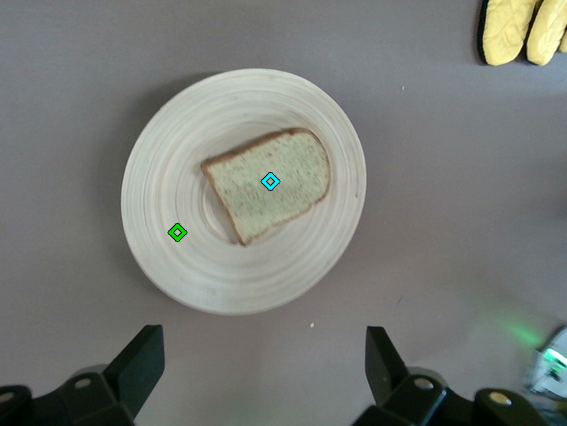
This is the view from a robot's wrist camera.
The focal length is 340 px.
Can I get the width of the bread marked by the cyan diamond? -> about 14.1 centimetres
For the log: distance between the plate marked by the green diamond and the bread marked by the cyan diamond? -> about 12.7 centimetres
